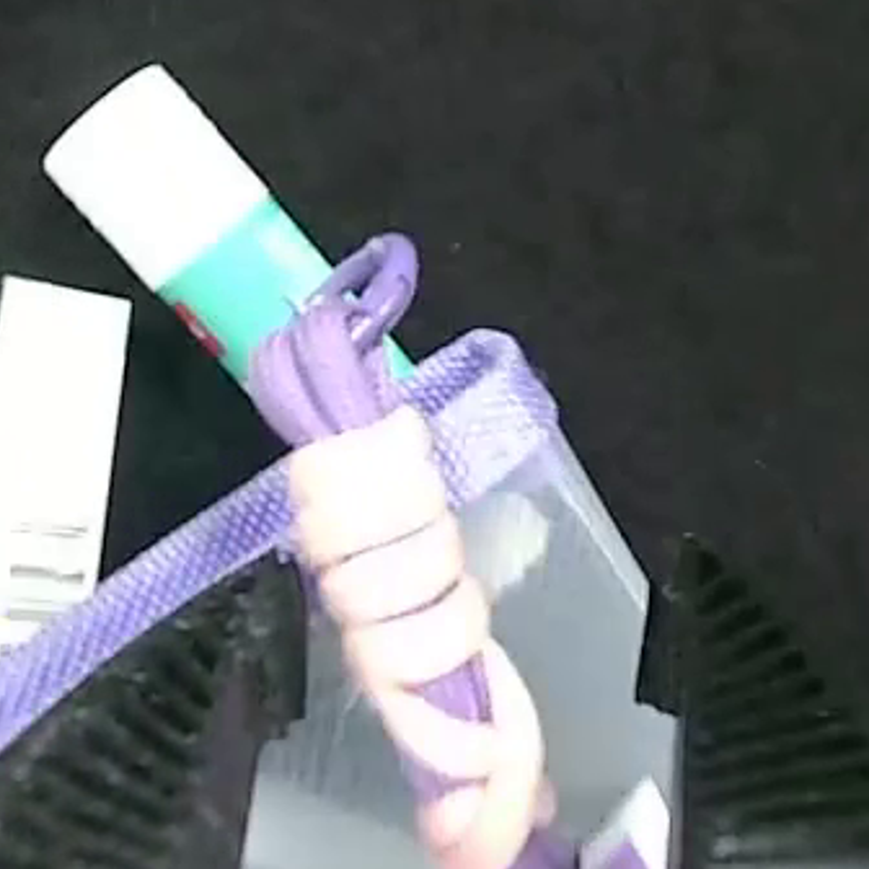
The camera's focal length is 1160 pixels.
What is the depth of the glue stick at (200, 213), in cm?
15.0
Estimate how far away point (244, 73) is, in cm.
15.9
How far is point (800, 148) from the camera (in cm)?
17.8
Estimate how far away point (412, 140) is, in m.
0.165
